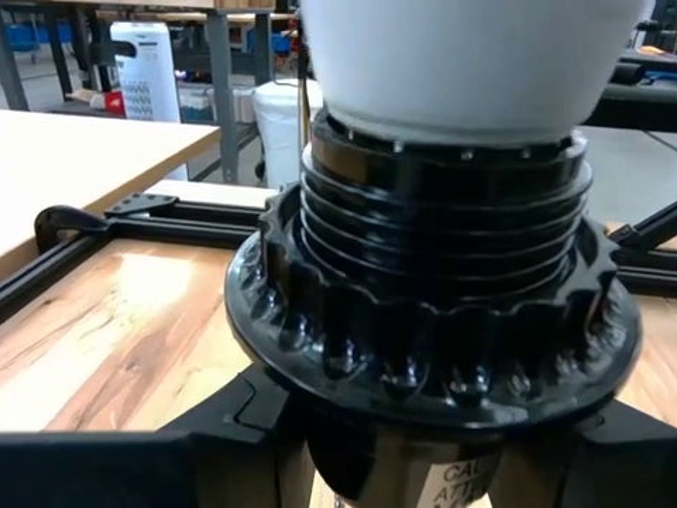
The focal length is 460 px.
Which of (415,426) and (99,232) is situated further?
(99,232)

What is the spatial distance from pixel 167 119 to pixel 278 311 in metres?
1.59

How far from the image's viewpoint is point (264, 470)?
5.4cm

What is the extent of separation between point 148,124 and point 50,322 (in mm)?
655

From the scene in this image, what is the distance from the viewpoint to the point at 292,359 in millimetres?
60

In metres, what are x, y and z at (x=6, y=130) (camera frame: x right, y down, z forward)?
(-0.620, -0.231, 0.862)

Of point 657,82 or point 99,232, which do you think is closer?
point 99,232

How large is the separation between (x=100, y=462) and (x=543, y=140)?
57 millimetres

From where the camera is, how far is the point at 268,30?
2.35 metres

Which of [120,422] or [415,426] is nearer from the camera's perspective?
[415,426]

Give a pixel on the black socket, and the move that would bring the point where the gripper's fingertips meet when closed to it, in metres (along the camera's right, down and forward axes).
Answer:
[437,305], offset (0.000, -0.014, -0.053)

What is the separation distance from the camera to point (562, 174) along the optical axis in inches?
2.23

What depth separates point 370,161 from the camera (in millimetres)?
57

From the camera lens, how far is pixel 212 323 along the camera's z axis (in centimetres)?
38.2

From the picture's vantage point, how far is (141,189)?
67.9cm

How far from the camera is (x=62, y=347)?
0.35 meters

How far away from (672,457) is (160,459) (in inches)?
1.79

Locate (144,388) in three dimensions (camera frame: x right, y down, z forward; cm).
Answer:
(-13.4, 9.3, 31.6)
